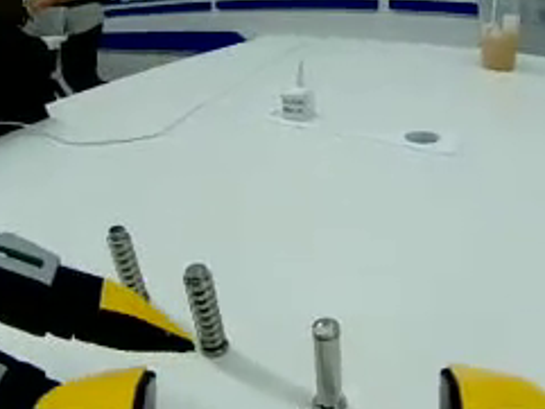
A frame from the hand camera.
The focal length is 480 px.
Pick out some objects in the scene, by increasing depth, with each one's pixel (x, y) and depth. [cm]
- metal spring: [209, 324], 24.5 cm
- metal spring: [120, 245], 27.5 cm
- small white bottle: [297, 102], 60.3 cm

